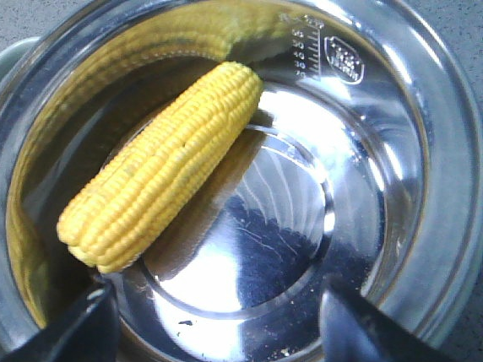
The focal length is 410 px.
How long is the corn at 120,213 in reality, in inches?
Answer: about 6.0 inches
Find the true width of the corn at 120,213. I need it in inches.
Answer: about 1.9 inches
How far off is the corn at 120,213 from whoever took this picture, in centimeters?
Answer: about 22.9 centimeters
